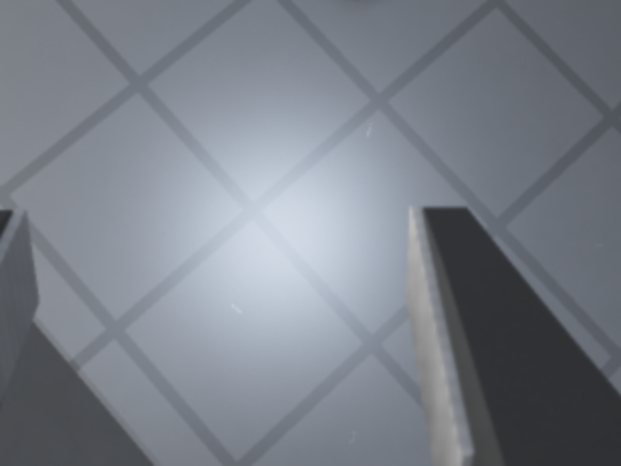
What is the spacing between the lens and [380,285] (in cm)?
34.4

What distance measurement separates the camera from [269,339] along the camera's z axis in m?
0.337

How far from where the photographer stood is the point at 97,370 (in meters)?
0.331

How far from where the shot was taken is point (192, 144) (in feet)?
1.136

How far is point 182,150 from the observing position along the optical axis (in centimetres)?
34.6

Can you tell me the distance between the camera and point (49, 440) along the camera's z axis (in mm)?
1189

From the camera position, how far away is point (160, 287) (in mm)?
337

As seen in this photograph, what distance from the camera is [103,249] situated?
1.107 ft

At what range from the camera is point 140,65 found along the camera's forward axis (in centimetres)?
35.0
